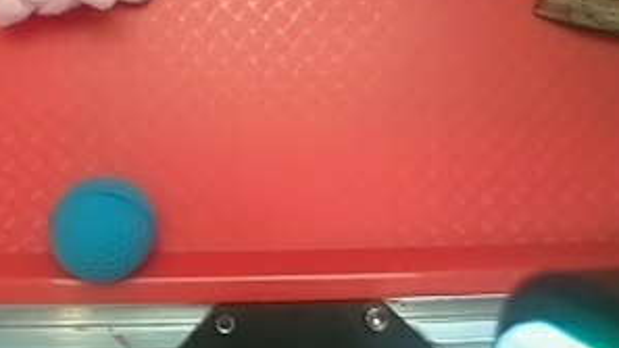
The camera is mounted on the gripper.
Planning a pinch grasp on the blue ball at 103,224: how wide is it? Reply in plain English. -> About 3.9 centimetres, judging by the image.
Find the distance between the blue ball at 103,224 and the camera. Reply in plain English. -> Somewhere near 25.6 centimetres.
